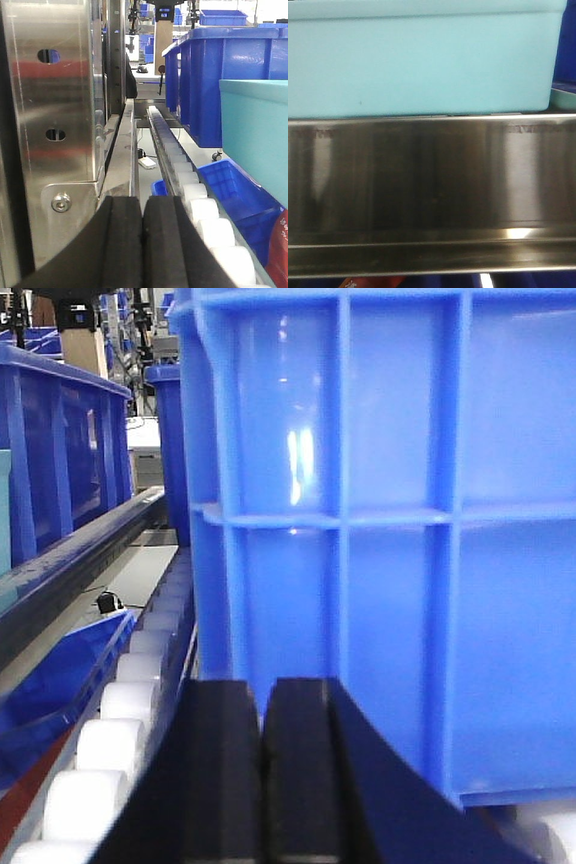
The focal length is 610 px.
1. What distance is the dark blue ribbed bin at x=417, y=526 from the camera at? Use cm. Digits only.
18.3
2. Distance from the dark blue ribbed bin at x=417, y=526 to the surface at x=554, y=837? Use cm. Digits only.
12.3
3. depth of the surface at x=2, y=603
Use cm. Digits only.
36.0
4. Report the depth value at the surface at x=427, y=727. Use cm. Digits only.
21.0
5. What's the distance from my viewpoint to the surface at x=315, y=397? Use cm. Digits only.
17.5
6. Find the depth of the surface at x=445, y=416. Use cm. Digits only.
17.4
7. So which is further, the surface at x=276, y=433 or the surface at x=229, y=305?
surface at x=276, y=433
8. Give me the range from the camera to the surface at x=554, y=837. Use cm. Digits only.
21.9
